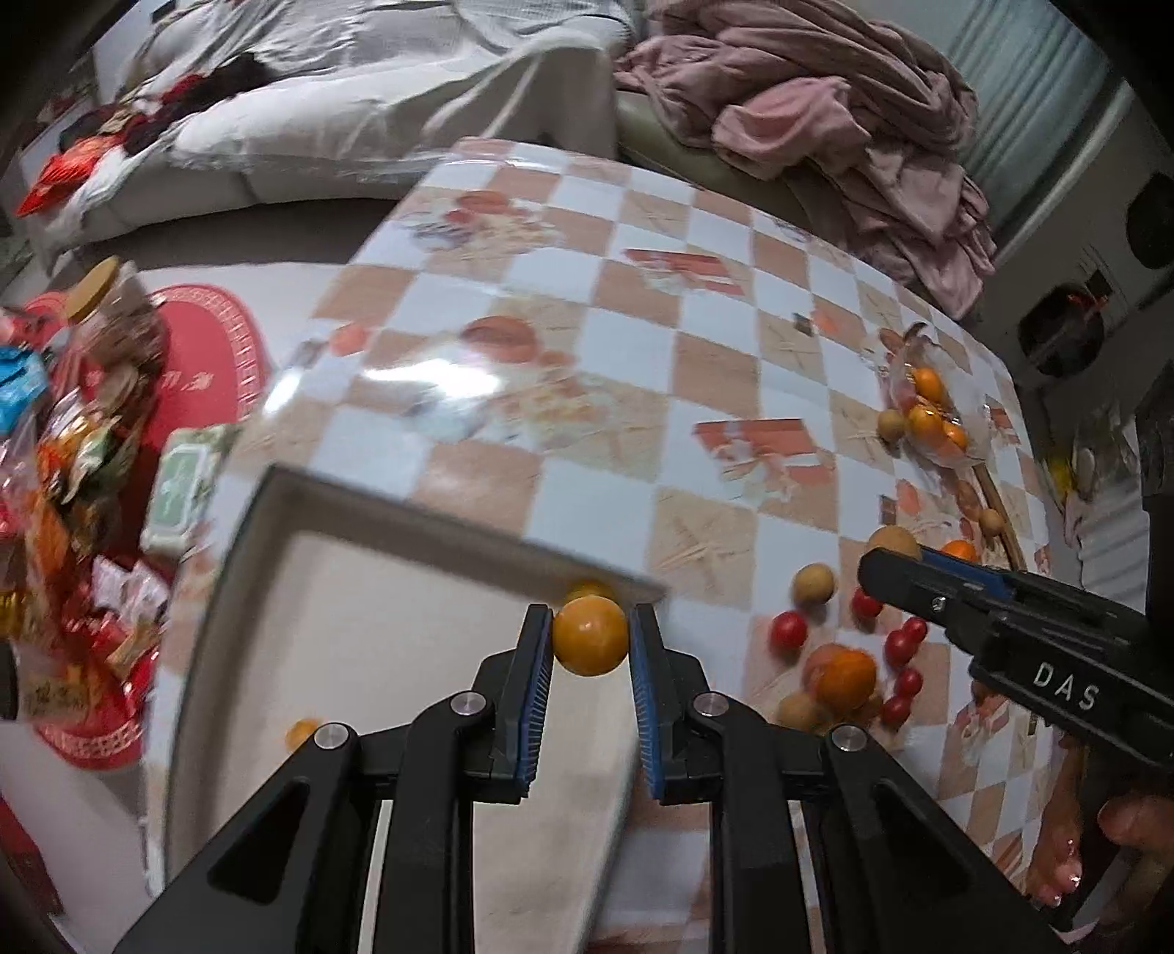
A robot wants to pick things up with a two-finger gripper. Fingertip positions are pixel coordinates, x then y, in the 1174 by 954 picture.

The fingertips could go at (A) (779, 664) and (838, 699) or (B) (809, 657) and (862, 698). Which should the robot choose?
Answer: B

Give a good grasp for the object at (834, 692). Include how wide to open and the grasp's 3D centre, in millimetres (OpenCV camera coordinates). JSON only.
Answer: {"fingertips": [[809, 653], [856, 712]], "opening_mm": 54, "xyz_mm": [142, 108, 223]}

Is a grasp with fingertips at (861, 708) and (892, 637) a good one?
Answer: No

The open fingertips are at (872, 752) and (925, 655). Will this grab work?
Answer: Yes

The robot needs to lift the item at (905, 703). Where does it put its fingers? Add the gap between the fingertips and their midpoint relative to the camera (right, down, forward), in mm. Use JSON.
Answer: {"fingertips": [[883, 735], [912, 662]], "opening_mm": 56, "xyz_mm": [202, 130, 227]}

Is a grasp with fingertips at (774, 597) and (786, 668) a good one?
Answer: Yes

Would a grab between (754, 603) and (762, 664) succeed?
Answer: No

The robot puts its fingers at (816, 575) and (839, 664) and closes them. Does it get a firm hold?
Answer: No

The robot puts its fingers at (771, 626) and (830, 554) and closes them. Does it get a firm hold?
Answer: No

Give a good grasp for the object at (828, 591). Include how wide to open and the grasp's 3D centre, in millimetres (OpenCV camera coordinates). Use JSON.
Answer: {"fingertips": [[770, 586], [839, 589]], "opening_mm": 53, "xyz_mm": [128, 52, 245]}

